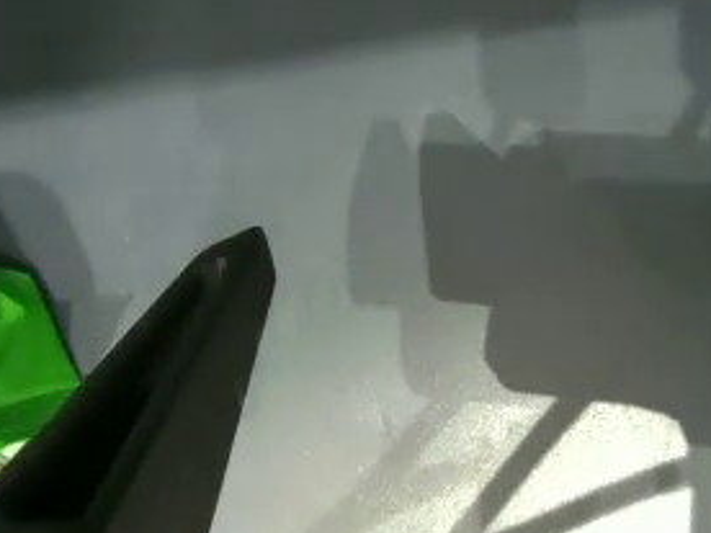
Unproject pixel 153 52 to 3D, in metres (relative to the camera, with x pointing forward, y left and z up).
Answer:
(0.222, 0.047, 0.052)

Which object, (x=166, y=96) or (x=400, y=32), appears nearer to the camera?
(x=400, y=32)

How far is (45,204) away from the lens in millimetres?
236

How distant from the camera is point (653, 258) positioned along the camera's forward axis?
17.4 centimetres

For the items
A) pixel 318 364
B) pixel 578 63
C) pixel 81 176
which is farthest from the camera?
pixel 81 176

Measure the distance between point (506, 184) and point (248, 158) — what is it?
6.3 centimetres

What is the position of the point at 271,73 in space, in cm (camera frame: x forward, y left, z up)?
(20.9, 1.8, 4.5)

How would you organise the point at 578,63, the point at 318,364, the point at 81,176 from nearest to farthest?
1. the point at 578,63
2. the point at 318,364
3. the point at 81,176

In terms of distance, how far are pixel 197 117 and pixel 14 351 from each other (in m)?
0.07

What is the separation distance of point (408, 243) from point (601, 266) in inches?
1.76

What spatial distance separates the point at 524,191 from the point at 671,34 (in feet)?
0.15

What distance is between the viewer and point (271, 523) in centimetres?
20.9

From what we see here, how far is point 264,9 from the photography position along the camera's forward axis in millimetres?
210

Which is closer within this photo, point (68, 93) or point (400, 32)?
point (400, 32)

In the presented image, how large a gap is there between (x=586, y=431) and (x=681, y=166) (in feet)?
0.20

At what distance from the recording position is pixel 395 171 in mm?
197

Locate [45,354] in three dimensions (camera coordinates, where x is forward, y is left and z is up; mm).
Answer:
(228, 74, -22)

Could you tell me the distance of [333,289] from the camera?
20.3 centimetres

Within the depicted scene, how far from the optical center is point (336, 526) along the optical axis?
0.20m

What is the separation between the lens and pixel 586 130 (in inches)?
7.07

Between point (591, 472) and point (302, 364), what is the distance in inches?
2.84

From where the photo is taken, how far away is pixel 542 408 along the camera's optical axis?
0.18 metres
